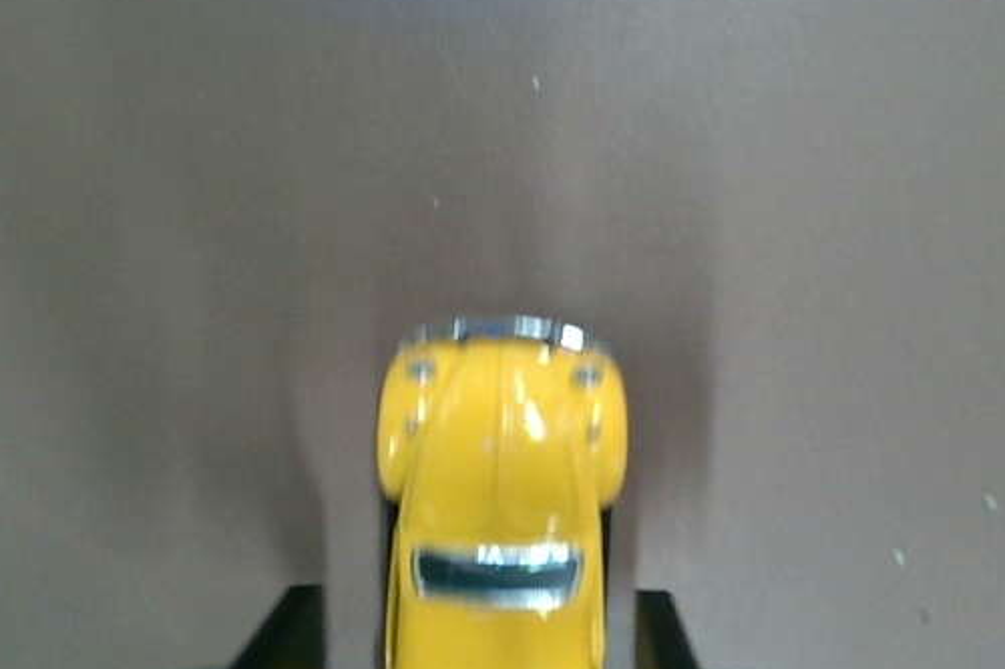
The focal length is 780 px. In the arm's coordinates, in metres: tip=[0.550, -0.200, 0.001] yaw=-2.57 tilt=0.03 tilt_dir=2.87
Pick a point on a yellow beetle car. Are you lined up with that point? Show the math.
Yellow beetle car: at (501, 601)
Going straight down, the gripper lands at: (484, 625)
Gap right in the picture ≈ 0.005 m
Gap up in the picture ≈ 0.021 m
Picture right, in the arm's axes = (cos(yaw), sin(yaw)) = (cos(-2.57), sin(-2.57)) = (-0.841, -0.541)
Picture up, in the arm's axes = (-sin(yaw), cos(yaw)) = (0.541, -0.841)
Move = gap right × picture right + gap up × picture up = 0.005 × (-0.841, -0.541) + 0.021 × (0.541, -0.841) = (0.007, -0.020) m
Target = tip + move = (0.550, -0.200) + (0.007, -0.020) = (0.557, -0.220) m
Length of the move = √(0.007² + (-0.020)²) = 0.021 m
Lined up (within 0.02 m)? 0.021 ≥ 0.02, so no
